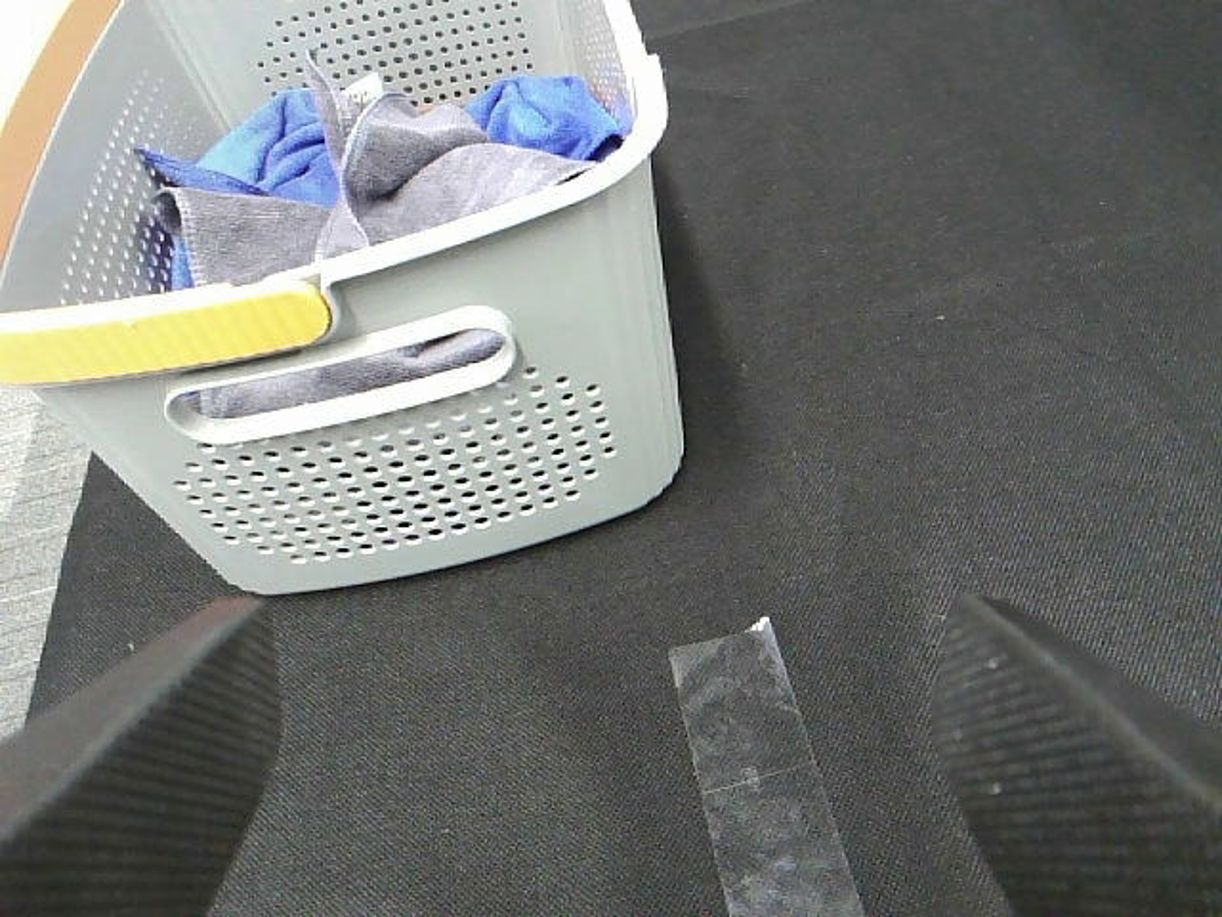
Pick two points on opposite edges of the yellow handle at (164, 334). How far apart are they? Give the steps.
Actual span ≈ 2.5 cm
Edge pixels: (159, 295), (169, 369)
Span in the image = √((169 - 159)² + (369 - 295)²) = 75 px
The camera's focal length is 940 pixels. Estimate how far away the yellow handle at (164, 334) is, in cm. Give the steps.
Depth = focal length · actual span / span in the image = 940 · 2.5 / 75 = 31.3 cm
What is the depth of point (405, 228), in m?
0.45
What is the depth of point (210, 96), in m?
0.58
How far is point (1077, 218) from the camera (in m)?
0.52
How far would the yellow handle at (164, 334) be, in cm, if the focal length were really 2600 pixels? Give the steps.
Depth = focal length · actual span / span in the image = 2600 · 2.5 / 75 = 86.7 cm
